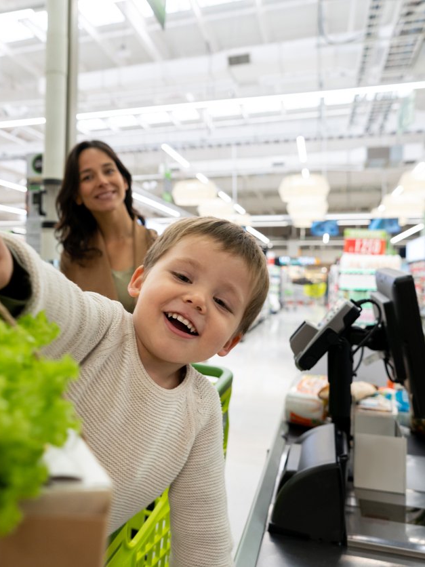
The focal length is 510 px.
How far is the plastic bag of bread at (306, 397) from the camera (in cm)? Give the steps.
Edge pixels: (306, 374), (306, 427)
True span ~ 20.9 cm
Span in pixels = 427 - 374 = 53 px
Distance from the camera = focal length * true span / span in pixels = 510 * 20.9 / 53 = 201.1 cm
